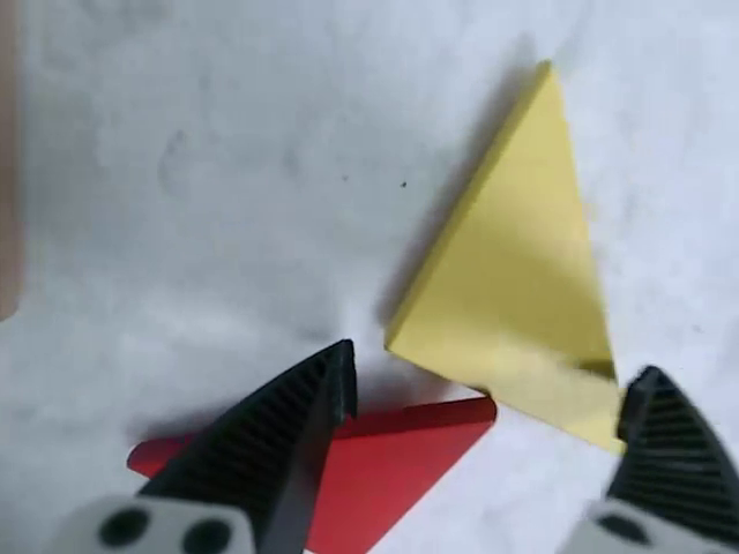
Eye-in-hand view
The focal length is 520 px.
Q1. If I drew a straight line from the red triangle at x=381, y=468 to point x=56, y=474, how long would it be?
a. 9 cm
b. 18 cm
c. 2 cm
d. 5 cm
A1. a. 9 cm

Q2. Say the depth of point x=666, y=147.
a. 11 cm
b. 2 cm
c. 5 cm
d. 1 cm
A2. a. 11 cm

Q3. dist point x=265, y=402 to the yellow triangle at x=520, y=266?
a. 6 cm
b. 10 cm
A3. a. 6 cm

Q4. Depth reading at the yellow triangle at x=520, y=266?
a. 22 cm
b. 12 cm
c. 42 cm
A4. b. 12 cm

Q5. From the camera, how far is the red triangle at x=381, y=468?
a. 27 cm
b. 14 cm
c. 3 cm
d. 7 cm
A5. b. 14 cm

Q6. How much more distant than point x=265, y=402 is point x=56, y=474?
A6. 5 cm

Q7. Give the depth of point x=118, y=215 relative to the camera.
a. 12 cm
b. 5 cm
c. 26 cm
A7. a. 12 cm

